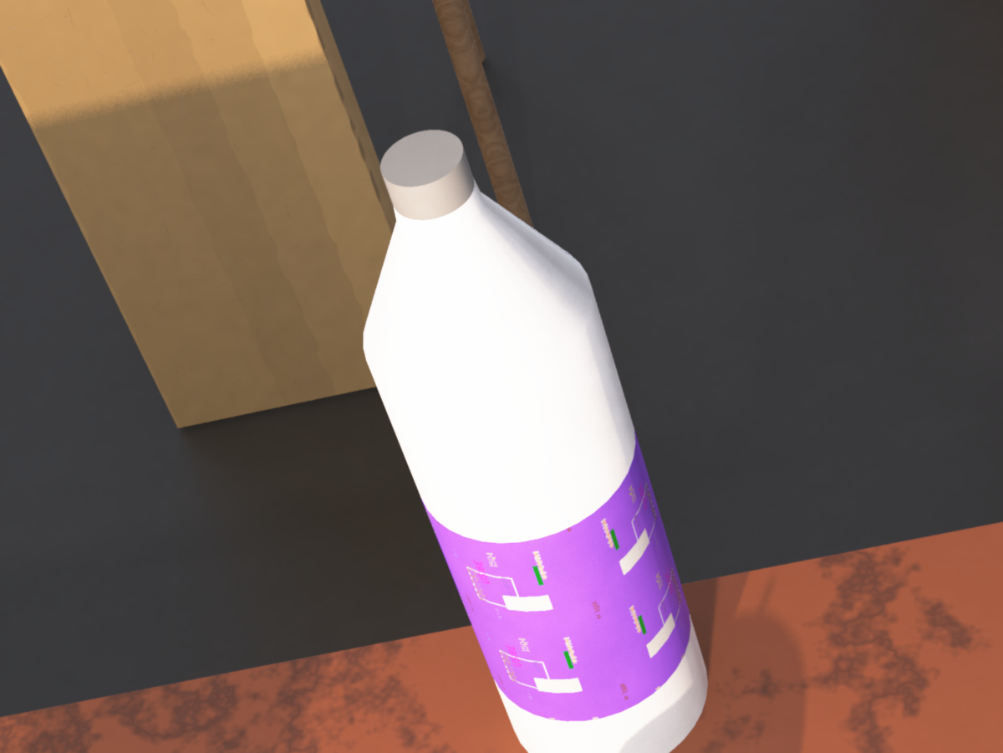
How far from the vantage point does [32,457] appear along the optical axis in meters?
2.60

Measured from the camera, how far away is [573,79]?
282.7cm

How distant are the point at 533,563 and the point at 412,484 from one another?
149.9 centimetres

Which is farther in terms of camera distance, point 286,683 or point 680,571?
point 680,571

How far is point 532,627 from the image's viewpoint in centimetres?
96.2

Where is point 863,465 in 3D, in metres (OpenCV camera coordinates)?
(0.343, 0.084, 2.301)

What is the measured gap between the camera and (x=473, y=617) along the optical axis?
0.99 metres

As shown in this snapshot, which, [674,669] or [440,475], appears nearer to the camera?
[440,475]

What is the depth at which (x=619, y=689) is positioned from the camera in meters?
0.99

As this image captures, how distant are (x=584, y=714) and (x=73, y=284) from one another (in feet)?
6.16

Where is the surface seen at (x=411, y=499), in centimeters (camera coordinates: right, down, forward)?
(-8.9, 12.3, 241.5)

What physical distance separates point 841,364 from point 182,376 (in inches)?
26.59

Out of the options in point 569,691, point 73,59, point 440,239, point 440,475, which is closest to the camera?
point 440,239

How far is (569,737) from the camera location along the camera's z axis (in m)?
1.01

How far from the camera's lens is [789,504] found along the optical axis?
7.514 ft

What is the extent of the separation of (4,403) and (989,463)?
42.51 inches

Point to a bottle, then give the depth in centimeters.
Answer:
(529, 465), 89.7 centimeters

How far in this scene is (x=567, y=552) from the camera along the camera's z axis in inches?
36.71
